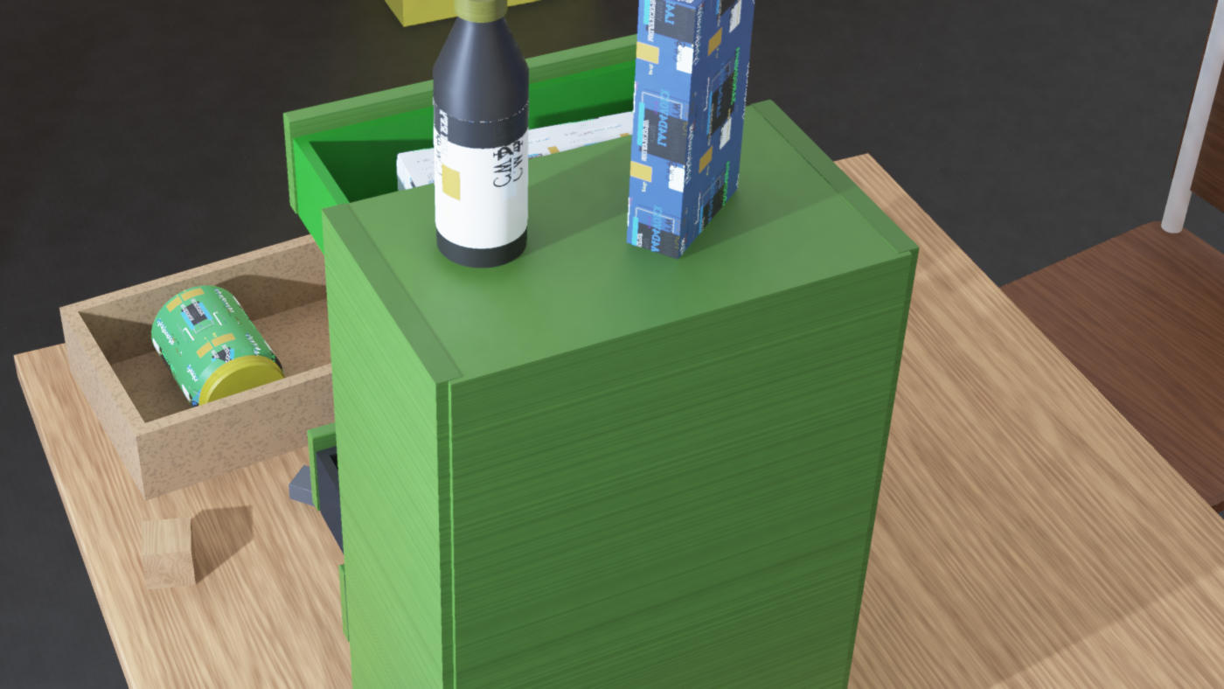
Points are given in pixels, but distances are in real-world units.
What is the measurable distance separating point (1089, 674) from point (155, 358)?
0.898 metres

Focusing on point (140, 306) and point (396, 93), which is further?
point (140, 306)

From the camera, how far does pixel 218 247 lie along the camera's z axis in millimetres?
3417

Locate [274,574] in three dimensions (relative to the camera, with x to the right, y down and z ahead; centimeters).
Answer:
(-28.4, 19.4, 171.2)

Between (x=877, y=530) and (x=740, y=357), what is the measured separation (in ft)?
1.907

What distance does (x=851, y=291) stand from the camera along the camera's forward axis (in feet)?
4.111

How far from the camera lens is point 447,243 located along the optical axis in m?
1.229

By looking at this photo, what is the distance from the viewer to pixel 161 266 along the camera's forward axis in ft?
11.058

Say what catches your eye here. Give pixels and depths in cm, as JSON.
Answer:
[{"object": "bottle", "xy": [481, 138], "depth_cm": 117.1}]

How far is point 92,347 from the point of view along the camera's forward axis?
1.818m

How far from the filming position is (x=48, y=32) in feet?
12.901

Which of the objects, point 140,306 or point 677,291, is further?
point 140,306

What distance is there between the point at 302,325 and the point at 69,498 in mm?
302

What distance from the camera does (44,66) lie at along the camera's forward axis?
151.03 inches

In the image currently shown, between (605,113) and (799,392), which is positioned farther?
(605,113)

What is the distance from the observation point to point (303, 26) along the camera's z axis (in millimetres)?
3985

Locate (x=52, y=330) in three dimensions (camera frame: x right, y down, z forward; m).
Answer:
(-0.887, -0.023, 3.231)

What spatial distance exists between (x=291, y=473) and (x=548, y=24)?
2.343 meters
